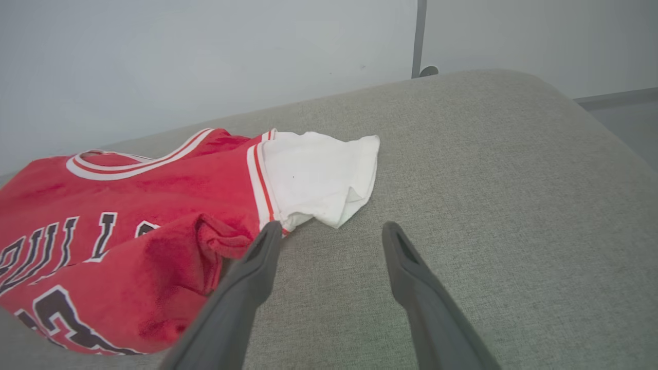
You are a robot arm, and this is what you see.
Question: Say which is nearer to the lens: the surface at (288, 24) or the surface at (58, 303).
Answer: the surface at (58, 303)

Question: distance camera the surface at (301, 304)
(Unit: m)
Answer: 0.179 m

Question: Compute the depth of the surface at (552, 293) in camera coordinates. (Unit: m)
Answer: 0.164 m

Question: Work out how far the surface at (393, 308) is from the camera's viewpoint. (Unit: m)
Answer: 0.170 m

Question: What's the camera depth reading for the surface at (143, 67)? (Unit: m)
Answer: 0.452 m

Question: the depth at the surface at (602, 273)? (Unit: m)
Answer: 0.167 m

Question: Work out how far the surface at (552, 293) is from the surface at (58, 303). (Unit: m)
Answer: 0.313 m

